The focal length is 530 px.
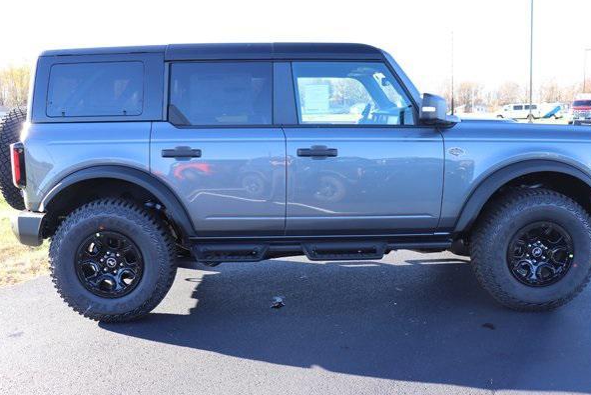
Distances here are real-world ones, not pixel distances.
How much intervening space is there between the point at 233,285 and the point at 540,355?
9.00ft

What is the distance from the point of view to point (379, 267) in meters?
5.56

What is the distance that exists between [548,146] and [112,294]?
12.0ft

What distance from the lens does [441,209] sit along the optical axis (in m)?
4.20

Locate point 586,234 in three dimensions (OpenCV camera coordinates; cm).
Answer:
(232, 29, 416)

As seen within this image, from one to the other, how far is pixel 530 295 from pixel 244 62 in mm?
2945

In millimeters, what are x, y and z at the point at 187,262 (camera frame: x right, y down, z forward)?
(-1038, 621, 5054)

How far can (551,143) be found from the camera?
4.18m

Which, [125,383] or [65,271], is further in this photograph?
[65,271]

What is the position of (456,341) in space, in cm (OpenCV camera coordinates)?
(115, 103, 375)

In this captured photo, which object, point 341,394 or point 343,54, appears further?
point 343,54

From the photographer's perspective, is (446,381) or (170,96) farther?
(170,96)

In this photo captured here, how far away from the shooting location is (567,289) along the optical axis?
13.7 feet

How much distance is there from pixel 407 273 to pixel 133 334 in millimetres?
2718

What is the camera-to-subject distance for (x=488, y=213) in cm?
431

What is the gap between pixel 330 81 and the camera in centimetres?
425

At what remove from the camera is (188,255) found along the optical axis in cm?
466

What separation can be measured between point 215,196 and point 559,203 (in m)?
2.74

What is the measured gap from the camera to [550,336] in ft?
12.4

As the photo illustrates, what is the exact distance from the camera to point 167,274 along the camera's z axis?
4.13m

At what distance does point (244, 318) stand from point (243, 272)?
124 centimetres
